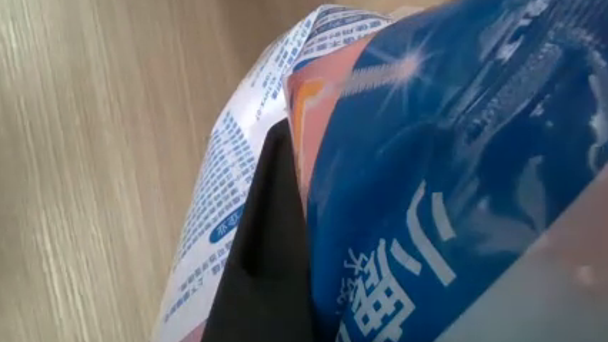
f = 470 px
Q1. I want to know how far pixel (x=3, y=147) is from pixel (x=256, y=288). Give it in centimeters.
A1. 30.8

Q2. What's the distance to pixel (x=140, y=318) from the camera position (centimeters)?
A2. 35.5

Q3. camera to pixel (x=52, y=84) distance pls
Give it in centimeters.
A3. 33.9

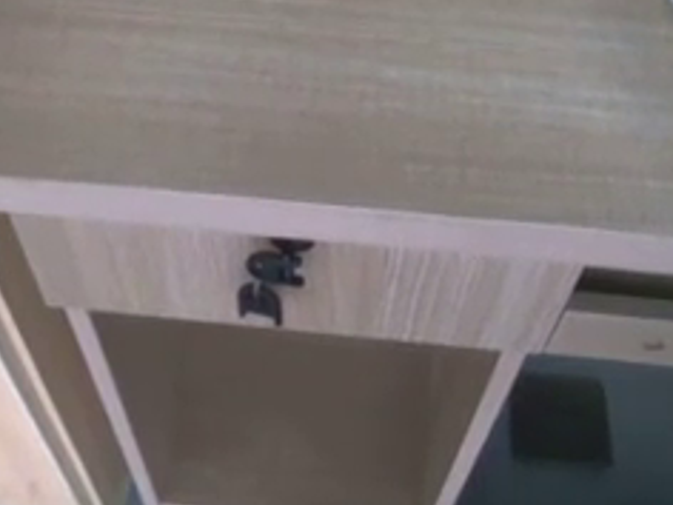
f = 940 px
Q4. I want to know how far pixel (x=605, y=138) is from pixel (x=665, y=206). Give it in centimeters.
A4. 4.4

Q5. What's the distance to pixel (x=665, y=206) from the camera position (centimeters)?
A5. 43.3

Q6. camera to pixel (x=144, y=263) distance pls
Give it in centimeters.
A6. 49.9

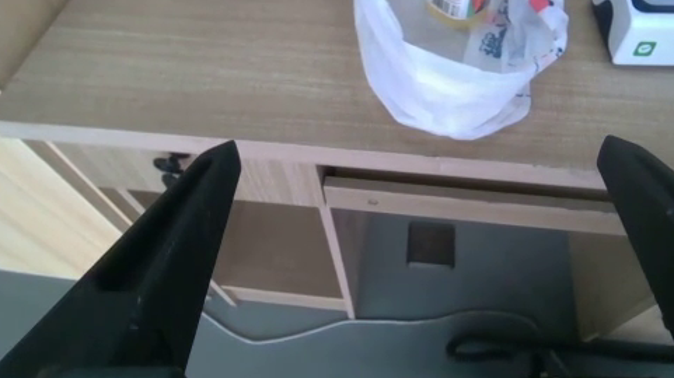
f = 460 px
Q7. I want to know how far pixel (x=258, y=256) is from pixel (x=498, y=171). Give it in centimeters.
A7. 69.8

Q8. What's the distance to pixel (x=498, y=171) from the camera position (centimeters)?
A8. 41.0

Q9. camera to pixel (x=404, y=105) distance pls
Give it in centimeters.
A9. 38.8

